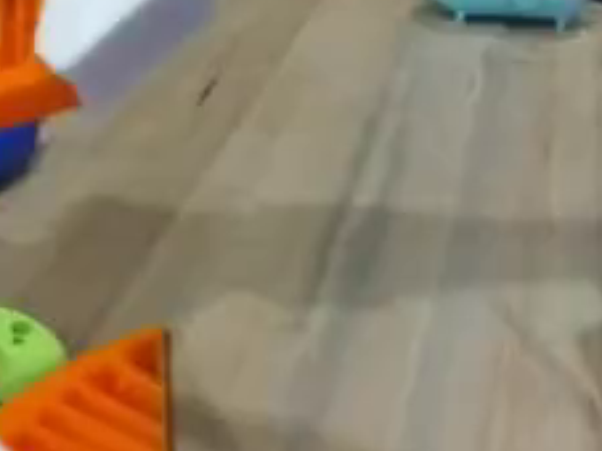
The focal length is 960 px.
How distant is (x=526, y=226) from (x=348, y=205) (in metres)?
0.101

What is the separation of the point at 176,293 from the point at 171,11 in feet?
0.753

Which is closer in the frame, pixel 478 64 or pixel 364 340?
pixel 364 340

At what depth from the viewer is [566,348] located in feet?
1.570

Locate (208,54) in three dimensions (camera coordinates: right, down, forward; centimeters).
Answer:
(-7.1, -12.7, 73.4)

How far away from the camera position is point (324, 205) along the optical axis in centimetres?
56.5

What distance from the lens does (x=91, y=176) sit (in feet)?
1.842

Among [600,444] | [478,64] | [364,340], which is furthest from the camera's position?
[478,64]

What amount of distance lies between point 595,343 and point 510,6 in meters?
0.419

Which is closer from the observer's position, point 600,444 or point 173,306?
point 600,444

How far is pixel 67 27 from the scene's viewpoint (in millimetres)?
254

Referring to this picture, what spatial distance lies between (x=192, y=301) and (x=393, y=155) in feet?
0.687

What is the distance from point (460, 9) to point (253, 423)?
527mm

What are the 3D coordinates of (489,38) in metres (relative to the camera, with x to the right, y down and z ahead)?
(0.148, -0.148, 0.823)

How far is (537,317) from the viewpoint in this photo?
1.637ft

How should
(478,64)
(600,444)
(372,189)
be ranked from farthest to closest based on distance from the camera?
1. (478,64)
2. (372,189)
3. (600,444)

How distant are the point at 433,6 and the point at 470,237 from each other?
37.1 cm

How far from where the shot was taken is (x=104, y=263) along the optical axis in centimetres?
48.8

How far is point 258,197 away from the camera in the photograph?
56.4 cm

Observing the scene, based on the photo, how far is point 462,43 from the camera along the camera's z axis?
0.805 meters

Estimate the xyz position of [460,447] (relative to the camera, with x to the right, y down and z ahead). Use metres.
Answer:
(0.066, 0.093, 0.410)

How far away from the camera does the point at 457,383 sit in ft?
1.463
